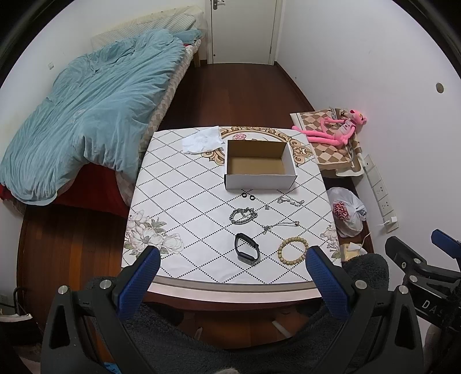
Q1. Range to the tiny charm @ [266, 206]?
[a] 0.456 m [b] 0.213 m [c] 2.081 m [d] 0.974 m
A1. a

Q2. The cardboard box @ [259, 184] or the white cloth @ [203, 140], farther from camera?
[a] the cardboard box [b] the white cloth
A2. b

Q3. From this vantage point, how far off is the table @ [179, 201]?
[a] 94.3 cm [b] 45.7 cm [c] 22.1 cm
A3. b

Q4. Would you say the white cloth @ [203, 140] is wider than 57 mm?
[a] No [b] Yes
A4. b

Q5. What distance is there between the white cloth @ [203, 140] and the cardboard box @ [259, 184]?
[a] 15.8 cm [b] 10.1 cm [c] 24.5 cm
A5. c

